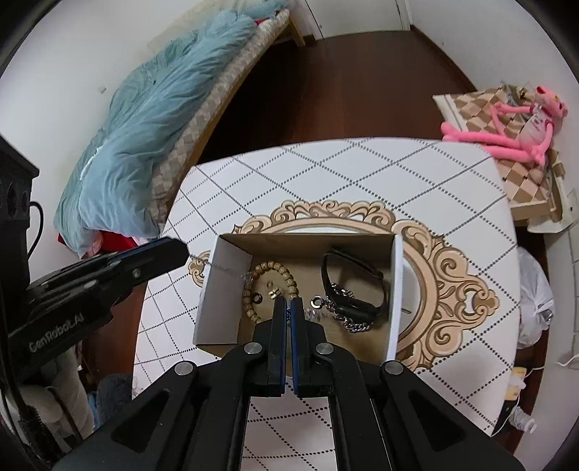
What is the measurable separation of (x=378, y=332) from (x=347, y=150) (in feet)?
0.77

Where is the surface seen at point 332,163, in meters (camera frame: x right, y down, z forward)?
(0.061, -0.112, 0.287)

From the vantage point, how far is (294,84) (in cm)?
116.6

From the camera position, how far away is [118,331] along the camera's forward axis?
1.01 meters

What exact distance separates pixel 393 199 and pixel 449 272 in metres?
0.10

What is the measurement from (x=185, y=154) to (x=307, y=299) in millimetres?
543

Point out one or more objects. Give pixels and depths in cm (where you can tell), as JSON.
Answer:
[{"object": "thin silver chain", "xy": [217, 266]}, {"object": "black watch", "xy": [353, 286], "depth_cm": 22.1}, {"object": "wooden bead bracelet", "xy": [270, 275]}, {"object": "worktop", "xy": [362, 174], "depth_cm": 26.3}, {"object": "cardboard box", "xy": [208, 290], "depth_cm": 21.2}, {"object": "curb-link bracelet", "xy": [349, 321]}]

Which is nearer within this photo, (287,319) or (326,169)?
(287,319)

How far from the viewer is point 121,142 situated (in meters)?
0.39

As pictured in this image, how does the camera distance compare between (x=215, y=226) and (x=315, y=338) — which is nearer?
(x=315, y=338)

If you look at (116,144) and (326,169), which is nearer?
(326,169)

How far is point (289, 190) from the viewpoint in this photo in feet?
0.98

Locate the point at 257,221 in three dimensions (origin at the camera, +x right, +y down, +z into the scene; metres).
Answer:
(-0.042, -0.034, 0.303)

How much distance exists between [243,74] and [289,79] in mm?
679

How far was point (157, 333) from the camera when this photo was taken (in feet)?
1.02

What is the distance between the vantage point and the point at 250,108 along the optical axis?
1.23 meters

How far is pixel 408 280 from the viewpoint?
0.20 meters

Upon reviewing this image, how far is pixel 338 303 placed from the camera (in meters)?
0.19
